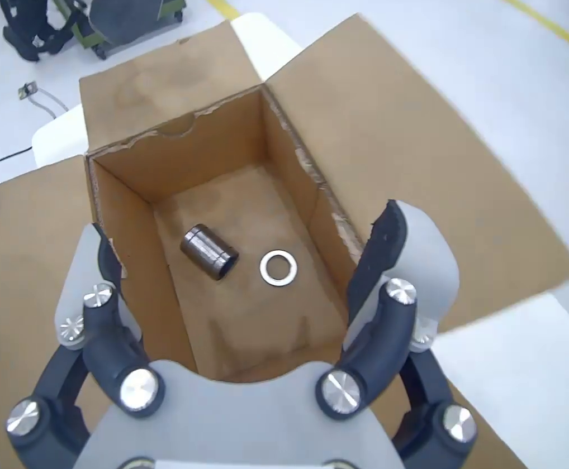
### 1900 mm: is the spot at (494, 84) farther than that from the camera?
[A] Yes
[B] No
B

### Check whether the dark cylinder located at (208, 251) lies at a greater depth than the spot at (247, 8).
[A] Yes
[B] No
B

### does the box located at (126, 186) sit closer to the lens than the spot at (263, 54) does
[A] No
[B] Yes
B

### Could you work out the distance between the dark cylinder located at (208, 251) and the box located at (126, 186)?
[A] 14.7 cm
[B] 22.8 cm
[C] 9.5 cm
A

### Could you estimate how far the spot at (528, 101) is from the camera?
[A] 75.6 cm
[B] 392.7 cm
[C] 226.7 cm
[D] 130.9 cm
D

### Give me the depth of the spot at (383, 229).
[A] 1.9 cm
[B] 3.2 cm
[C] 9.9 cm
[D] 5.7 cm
C

